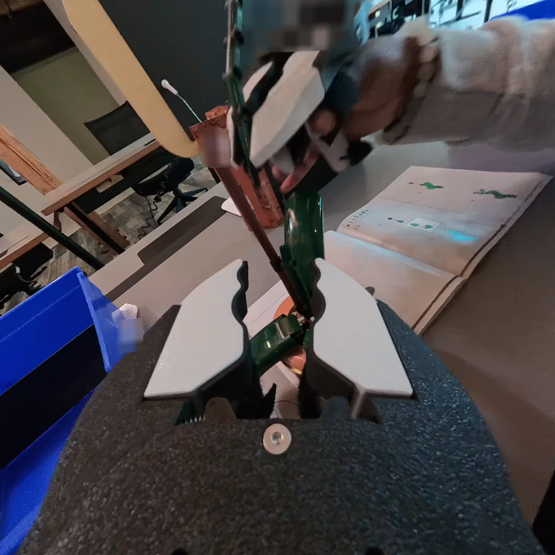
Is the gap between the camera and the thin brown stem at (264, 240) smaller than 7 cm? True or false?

false

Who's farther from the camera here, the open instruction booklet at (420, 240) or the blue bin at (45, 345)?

blue bin

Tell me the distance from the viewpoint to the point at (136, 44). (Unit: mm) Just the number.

328

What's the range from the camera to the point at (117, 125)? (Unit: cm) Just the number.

206.4

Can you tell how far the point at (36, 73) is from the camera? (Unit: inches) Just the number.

174.9

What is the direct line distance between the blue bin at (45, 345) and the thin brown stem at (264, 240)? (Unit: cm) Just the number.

45.1

